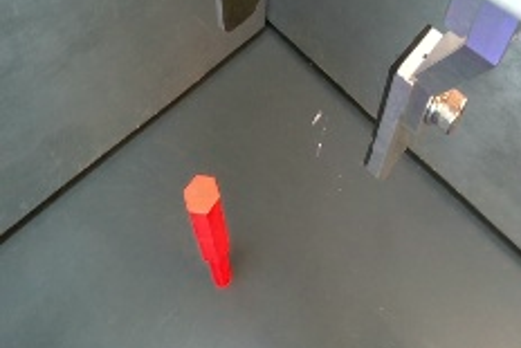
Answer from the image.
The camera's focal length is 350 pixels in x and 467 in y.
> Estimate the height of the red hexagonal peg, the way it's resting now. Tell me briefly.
It stands 101 millimeters high.
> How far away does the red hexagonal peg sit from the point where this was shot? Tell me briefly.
Close to 213 millimeters.
